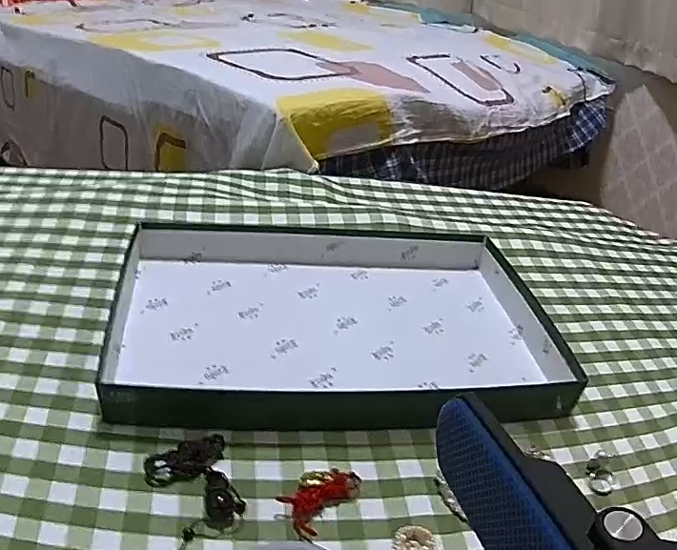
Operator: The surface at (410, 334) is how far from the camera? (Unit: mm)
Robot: It's about 468 mm away.
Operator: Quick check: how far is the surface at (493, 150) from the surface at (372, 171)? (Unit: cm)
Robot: About 44.7 cm apart.
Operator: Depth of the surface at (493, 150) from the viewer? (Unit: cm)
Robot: The depth is 123.1 cm.
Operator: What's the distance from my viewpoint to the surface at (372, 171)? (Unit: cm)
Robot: That's 90.6 cm.
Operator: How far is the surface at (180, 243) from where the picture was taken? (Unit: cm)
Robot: It's roughly 50.4 cm from the lens.
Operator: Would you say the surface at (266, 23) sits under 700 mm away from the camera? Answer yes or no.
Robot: No
